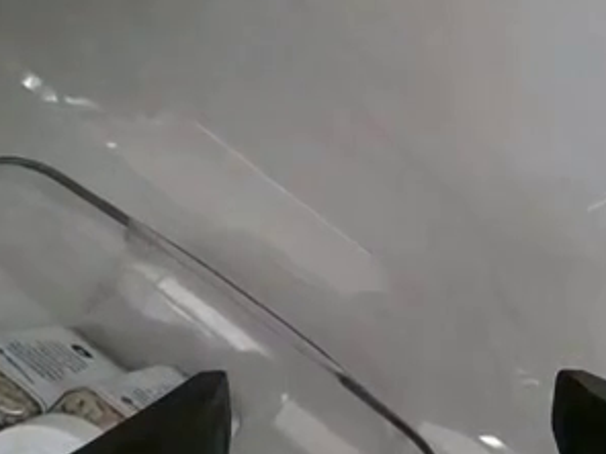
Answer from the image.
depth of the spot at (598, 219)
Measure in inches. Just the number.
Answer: 10.7
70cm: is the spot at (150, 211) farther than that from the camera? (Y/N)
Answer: N
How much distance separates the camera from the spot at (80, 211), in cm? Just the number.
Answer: 30.2
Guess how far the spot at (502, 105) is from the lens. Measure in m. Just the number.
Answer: 0.283
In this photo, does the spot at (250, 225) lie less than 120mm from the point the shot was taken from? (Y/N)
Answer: N
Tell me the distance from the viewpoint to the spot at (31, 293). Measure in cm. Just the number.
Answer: 30.2
